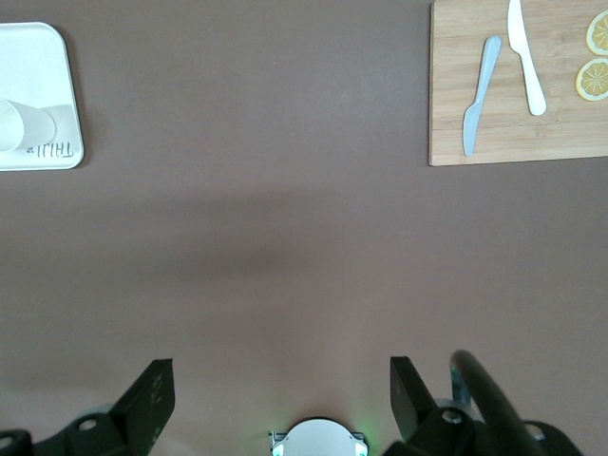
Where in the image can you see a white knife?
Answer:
column 525, row 56
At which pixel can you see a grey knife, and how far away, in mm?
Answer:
column 478, row 96, 556 millimetres
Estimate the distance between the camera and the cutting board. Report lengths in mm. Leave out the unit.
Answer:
566
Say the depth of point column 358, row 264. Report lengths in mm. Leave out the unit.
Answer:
641
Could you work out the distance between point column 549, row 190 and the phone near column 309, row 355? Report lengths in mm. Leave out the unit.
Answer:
not in the image
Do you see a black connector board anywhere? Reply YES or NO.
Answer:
NO
